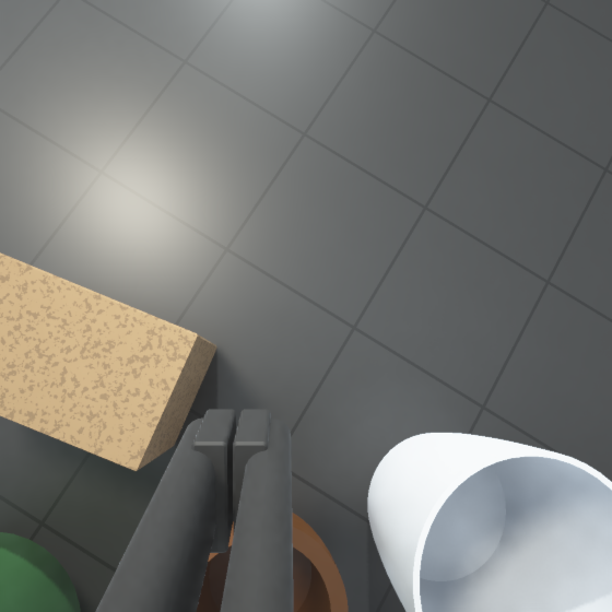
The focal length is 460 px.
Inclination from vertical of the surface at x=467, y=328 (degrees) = 90
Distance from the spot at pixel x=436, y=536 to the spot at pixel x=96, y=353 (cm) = 12.3
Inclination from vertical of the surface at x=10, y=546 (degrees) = 9
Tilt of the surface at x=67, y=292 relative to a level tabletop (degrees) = 0
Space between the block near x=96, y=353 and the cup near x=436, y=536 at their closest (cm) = 6.4
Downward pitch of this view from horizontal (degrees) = 80
